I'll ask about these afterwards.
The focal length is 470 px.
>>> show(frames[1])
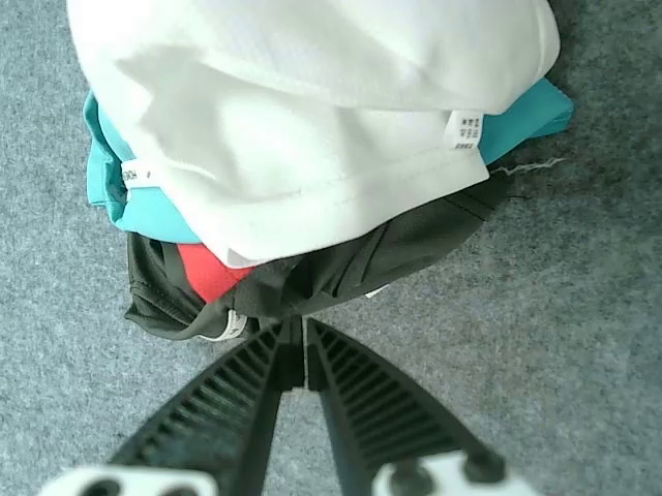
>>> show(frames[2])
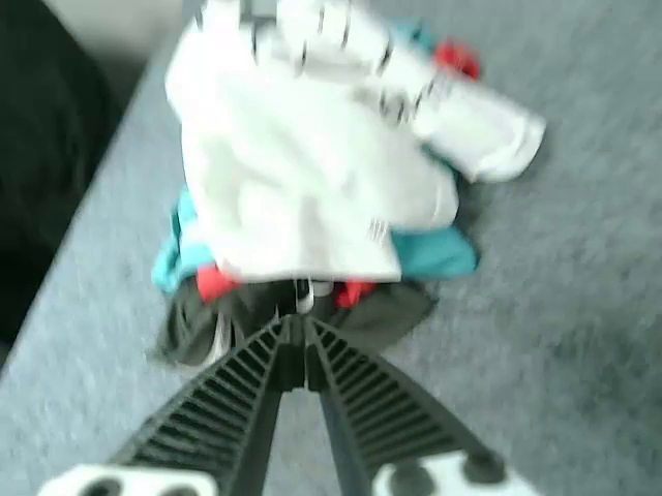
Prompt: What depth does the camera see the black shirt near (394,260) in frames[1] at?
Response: About 21.4 centimeters.

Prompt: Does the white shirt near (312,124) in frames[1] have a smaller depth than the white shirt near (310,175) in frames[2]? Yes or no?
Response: Yes.

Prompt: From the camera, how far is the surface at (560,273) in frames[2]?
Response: About 26.9 centimeters.

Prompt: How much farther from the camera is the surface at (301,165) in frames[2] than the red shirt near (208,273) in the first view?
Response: 7.1 centimeters.

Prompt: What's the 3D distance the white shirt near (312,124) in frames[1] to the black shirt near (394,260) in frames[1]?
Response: About 10.1 centimeters.

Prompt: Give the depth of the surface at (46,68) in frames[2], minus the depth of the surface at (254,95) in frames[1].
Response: 40.9 centimeters.

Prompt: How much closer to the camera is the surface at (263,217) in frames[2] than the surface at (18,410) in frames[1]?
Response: 9.7 centimeters.

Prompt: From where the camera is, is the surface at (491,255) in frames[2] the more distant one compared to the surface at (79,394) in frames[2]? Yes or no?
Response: No.

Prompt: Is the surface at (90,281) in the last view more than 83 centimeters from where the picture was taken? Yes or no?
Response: No.

